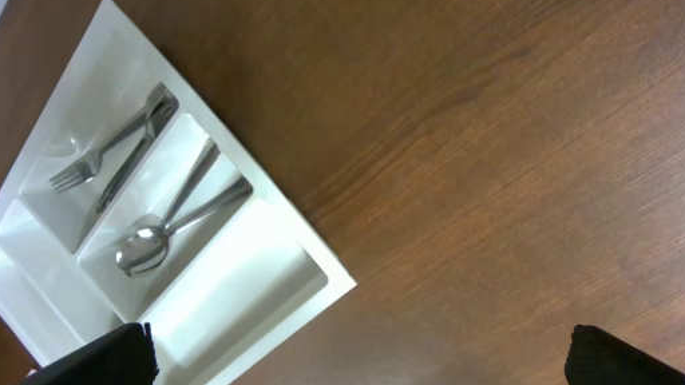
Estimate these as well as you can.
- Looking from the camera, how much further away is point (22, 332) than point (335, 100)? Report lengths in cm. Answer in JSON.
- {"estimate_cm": 17.4}
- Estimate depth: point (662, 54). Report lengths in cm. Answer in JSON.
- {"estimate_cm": 29.2}
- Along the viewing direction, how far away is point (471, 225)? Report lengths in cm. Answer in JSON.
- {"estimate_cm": 37.0}
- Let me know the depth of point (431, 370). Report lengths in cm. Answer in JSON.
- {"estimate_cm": 41.9}
